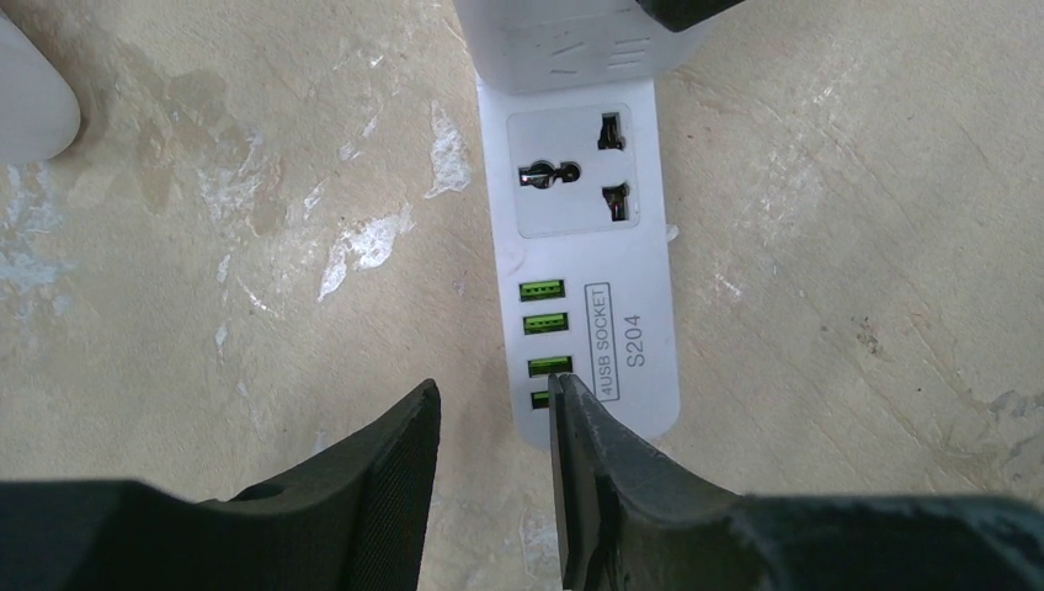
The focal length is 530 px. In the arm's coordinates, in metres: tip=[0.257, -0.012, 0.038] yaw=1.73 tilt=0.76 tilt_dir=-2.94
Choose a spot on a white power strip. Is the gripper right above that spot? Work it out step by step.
White power strip: pixel (570, 140)
Going straight down, the gripper lands at: (502, 384)
Gap right in the picture ≈ 0.018 m
Gap up in the picture ≈ 0.068 m
Picture right, in the arm's axes = (cos(yaw), sin(yaw)) = (cos(1.73), sin(1.73)) = (-0.159, 0.987)
Picture up, in the arm's axes = (-sin(yaw), cos(yaw)) = (-0.987, -0.159)
Move = gap right · picture right + gap up · picture up = 0.018 · (-0.159, 0.987) + 0.068 · (-0.987, -0.159) = (-0.070, 0.007) m
New position = tip + move = (0.257, -0.012) + (-0.070, 0.007) = (0.187, -0.005) m
Distance to move = √((-0.070)² + 0.007²) = 0.070 m
Lined up (within 0.02 m)? 0.070 ≥ 0.02, so no
